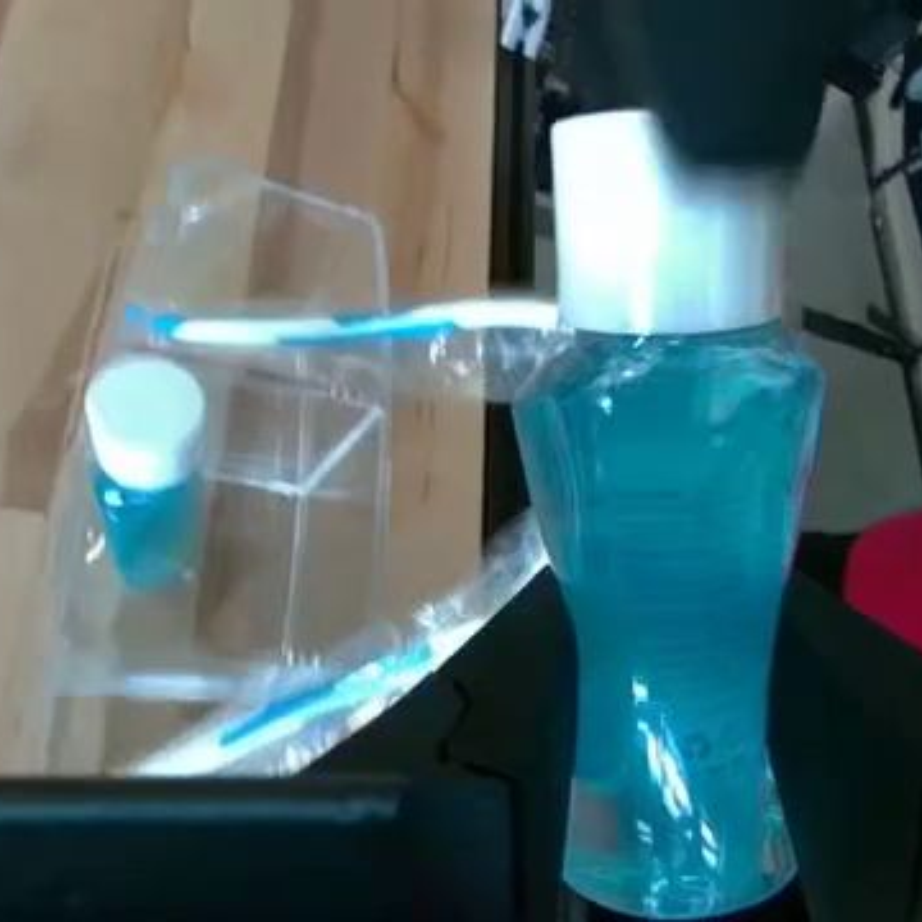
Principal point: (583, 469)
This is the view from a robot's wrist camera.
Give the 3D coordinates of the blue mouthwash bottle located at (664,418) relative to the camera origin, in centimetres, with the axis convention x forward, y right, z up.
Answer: (7.9, 0.8, 0.5)
